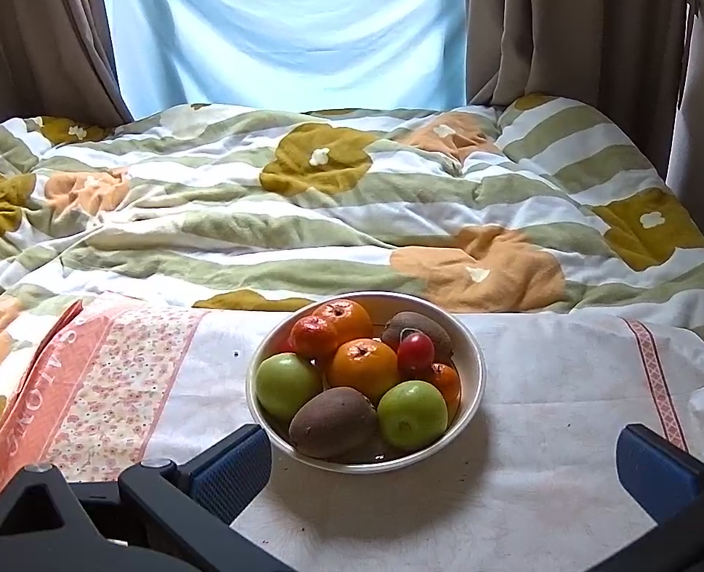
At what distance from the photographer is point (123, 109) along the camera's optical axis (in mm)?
1615

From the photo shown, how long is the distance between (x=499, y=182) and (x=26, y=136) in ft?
4.228

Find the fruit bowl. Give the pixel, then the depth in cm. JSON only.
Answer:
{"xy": [472, 357], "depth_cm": 44.5}

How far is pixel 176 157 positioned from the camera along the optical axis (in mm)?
1273

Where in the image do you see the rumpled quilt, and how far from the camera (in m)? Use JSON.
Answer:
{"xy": [314, 217], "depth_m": 1.007}

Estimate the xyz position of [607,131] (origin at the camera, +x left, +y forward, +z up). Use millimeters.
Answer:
(-557, 1078, 353)

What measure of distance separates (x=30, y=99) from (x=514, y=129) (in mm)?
1533

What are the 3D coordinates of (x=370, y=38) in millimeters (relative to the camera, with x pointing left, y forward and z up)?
(-37, 1511, 743)

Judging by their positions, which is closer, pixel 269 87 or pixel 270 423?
pixel 270 423

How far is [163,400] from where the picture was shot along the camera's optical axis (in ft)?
1.576

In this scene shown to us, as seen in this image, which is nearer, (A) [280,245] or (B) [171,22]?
(A) [280,245]

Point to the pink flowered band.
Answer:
(118, 379)

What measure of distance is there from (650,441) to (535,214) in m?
0.877

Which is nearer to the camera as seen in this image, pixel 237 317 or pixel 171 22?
pixel 237 317

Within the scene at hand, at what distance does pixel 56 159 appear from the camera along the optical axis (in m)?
1.278

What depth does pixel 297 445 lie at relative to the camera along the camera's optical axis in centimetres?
37.7

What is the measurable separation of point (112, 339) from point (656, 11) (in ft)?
4.718

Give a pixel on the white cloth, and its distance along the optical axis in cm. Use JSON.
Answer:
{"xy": [548, 436], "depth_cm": 40.8}

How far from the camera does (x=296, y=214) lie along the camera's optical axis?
1.015 m

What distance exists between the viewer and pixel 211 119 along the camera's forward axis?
4.454ft

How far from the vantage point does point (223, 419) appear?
1.502 ft
